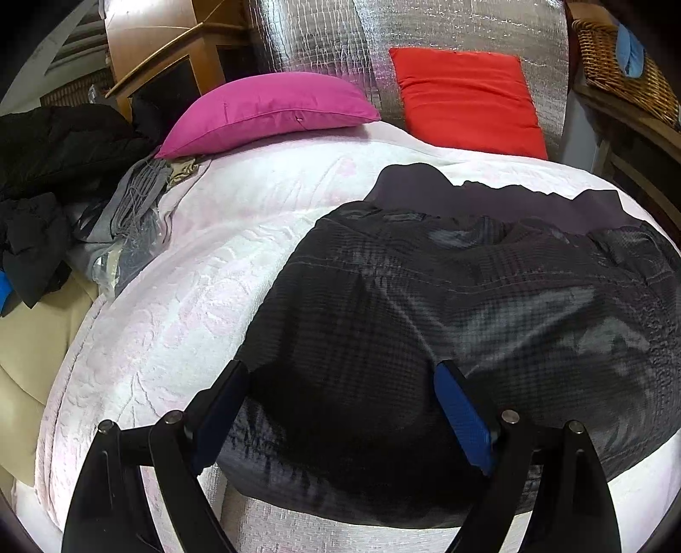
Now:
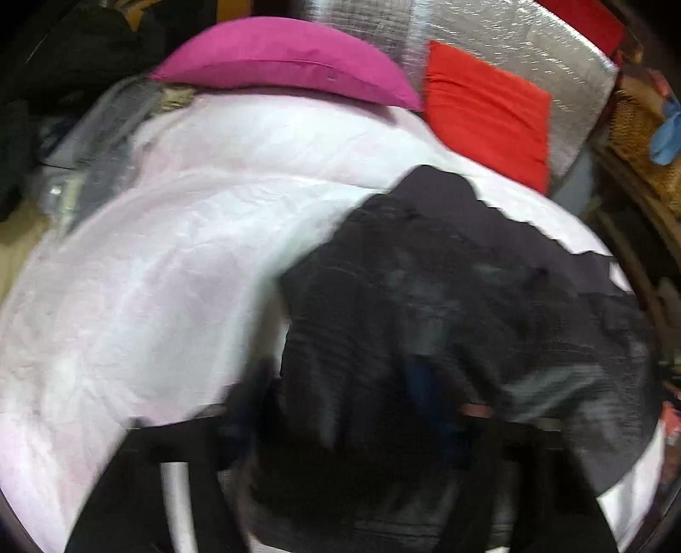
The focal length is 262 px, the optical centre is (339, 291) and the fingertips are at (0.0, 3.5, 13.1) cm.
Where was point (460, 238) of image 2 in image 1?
[420, 216]
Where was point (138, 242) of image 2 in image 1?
[172, 289]
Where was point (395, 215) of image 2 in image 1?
[359, 214]
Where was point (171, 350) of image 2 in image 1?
[197, 359]
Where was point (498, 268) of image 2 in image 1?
[460, 230]
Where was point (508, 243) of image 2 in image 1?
[487, 209]
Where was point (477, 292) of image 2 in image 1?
[429, 253]
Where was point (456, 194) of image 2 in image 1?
[422, 181]
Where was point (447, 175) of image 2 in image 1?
[412, 166]
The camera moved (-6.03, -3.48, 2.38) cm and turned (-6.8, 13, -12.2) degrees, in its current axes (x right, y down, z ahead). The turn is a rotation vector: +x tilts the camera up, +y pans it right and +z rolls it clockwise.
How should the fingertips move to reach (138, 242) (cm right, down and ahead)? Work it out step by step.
In image 1: (172, 289)
Lens distortion: too large to triangulate
Estimated depth ~ 20.0 cm
Right of the camera ~ -19.9 cm
Down from the camera ~ -4.9 cm
Offset = (right, down, depth) - fingertips = (-19.9, -4.9, 20.0) - (0.0, 3.5, 13.1) = (-19.9, -8.4, 6.9) cm
Would closing now pinch that exact spot? no
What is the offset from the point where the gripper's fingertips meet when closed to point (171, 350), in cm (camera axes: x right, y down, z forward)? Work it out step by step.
In image 1: (197, 359)
Lens distortion: large, but it mostly cancels out here
Corrected for the turn = (197, 359) rotated by (6.8, -13, 12.2) degrees = (101, 293)
Shift in x = 101 - 171 = -70 px
Pixels from centre = 101 - 339 = -238 px
Depth = (focal length * move right - pixels from centre * move ahead) / shift = (262 * (-6.03) - (-238) * 2.38) / (-70) = (-1579.86 - (-566.44)) / (-70) = -1013.42 / (-70) = 14.5 cm
Right of the camera ~ -11.1 cm
Down from the camera ~ 3.9 cm
Offset = (right, down, depth) - fingertips = (-11.1, 3.9, 14.5) - (0.0, 3.5, 13.1) = (-11.1, 0.4, 1.4) cm
Would closing now pinch that exact spot? no
